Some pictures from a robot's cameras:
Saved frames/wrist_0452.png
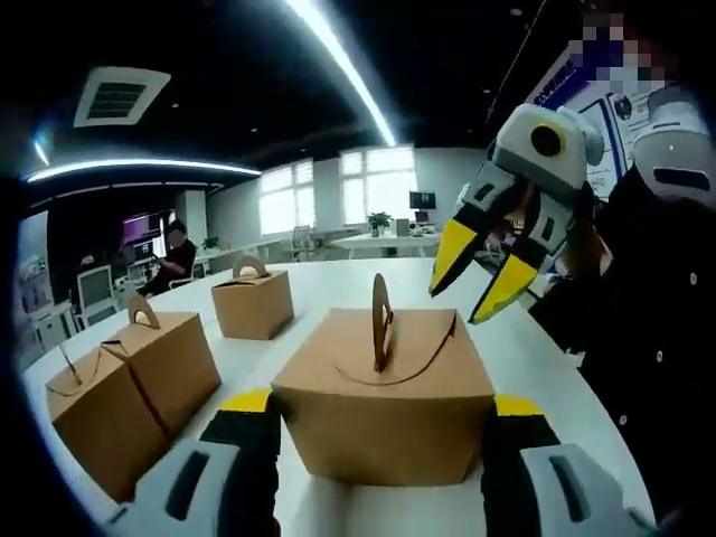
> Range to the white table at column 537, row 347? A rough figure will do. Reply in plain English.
The distance between the lens and the white table at column 537, row 347 is 23 centimeters.
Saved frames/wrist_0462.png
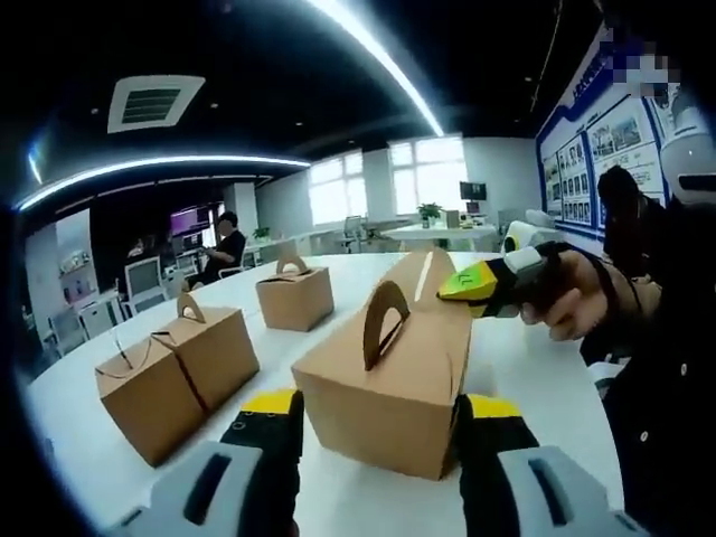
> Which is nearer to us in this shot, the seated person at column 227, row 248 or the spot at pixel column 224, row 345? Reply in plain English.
Comparing how far the seated person at column 227, row 248 and the spot at pixel column 224, row 345 are from the camera, the nearer is the spot at pixel column 224, row 345.
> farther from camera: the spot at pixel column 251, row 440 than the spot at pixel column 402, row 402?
No.
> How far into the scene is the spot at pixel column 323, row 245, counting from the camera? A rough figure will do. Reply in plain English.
In this image, the depth of the spot at pixel column 323, row 245 is roughly 497 centimeters.
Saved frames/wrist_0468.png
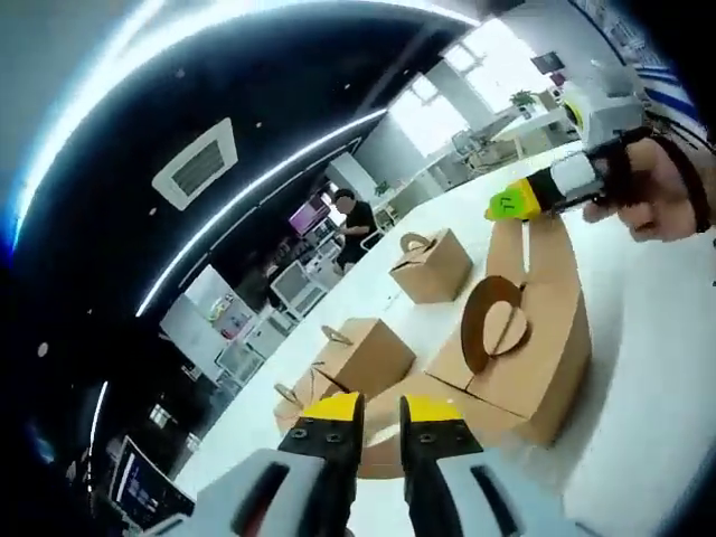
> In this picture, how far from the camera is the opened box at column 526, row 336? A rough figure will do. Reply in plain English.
Measured from the camera, the opened box at column 526, row 336 is 13 centimeters away.
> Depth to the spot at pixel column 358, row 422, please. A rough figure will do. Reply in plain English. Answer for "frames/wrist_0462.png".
The spot at pixel column 358, row 422 is at a depth of 12 centimeters.
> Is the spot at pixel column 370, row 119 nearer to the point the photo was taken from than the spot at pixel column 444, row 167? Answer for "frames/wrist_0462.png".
Yes.
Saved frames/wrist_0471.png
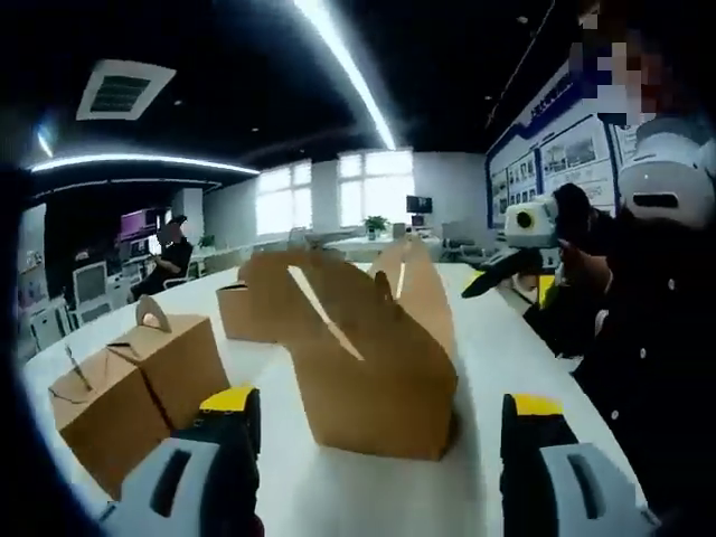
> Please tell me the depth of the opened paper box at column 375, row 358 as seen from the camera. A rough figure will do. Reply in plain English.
The distance from the camera to the opened paper box at column 375, row 358 is 11 centimeters.
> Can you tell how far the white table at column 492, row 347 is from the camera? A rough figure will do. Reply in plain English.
The white table at column 492, row 347 lies at roughly 28 centimeters from the camera.
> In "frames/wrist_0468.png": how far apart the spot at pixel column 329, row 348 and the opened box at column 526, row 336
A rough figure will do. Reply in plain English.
Straight-line distance, the spot at pixel column 329, row 348 to the opened box at column 526, row 336: 27 centimeters.
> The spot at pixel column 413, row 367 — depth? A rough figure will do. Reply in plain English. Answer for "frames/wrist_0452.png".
The camera depth at the spot at pixel column 413, row 367 is 10 centimeters.
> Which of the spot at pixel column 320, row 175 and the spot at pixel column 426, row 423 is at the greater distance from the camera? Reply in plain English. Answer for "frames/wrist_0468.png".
Between the spot at pixel column 320, row 175 and the spot at pixel column 426, row 423, the more distant from the lens is the spot at pixel column 320, row 175.
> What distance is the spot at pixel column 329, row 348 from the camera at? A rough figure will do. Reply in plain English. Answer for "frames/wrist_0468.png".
From the lens, the spot at pixel column 329, row 348 is about 33 centimeters away.
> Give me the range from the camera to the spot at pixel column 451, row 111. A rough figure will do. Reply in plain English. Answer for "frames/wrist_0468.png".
The estimated depth of the spot at pixel column 451, row 111 from the camera is 357 centimeters.
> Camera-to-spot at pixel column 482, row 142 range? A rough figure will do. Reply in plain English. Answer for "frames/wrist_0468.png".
The z-distance from the camera to the spot at pixel column 482, row 142 is 352 centimeters.
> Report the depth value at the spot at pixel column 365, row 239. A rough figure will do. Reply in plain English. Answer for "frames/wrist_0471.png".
The spot at pixel column 365, row 239 sits 255 centimeters from the camera.
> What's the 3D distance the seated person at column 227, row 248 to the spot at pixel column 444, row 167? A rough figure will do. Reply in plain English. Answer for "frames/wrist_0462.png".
The seated person at column 227, row 248 and the spot at pixel column 444, row 167 sit about 411 centimeters from each other.
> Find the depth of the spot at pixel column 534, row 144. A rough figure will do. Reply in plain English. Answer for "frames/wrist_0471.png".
Judging by eye, the spot at pixel column 534, row 144 is 177 centimeters from the camera.
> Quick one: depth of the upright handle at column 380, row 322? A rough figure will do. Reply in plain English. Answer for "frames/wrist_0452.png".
The upright handle at column 380, row 322 is at a depth of 11 centimeters.
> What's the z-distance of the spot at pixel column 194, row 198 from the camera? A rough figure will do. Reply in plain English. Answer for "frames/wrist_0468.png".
The image puts the spot at pixel column 194, row 198 at a depth of 201 centimeters.
